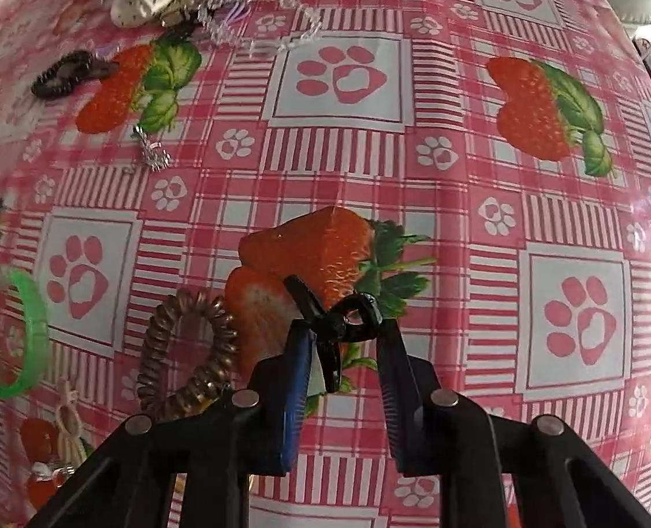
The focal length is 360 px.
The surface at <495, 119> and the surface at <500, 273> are 83 mm apart.
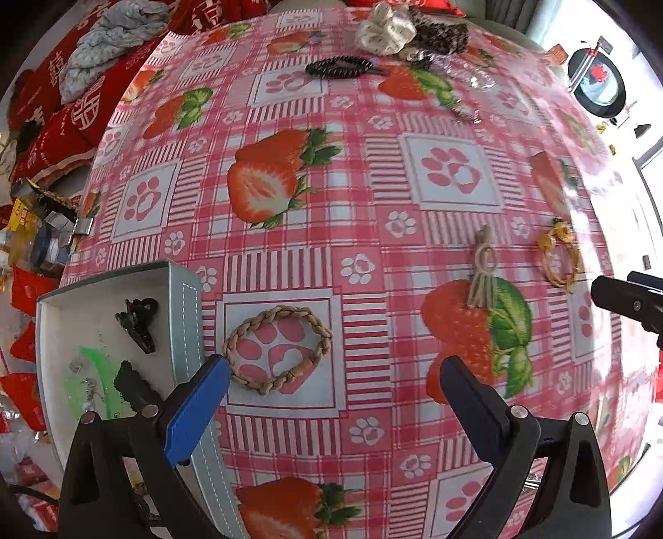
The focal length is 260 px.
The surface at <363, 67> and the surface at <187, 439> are 301 mm apart.
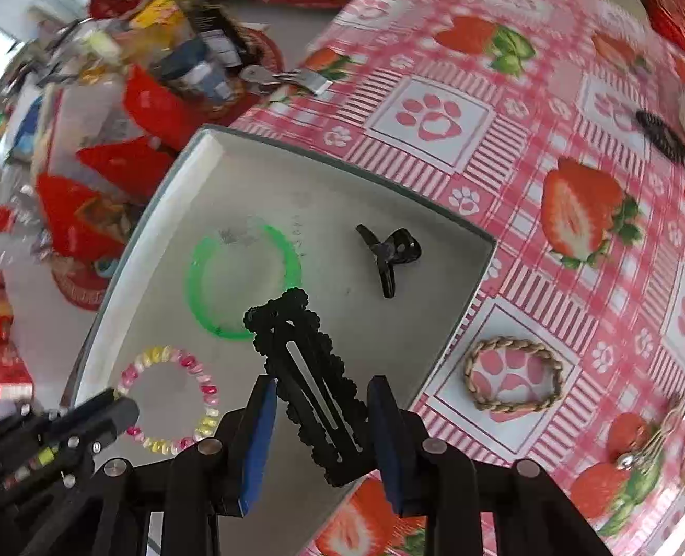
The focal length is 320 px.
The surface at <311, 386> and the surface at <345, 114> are 192 mm apart.
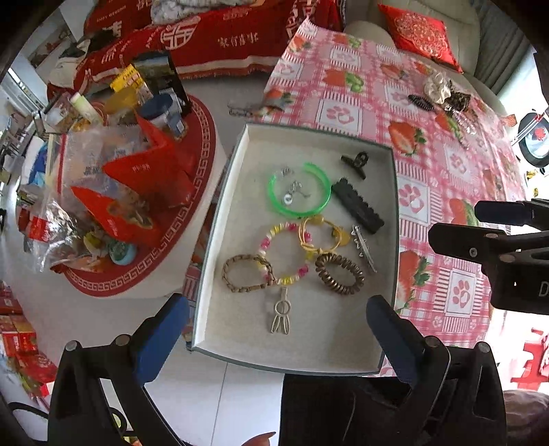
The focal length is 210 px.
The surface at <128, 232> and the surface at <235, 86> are 1084 mm apart.
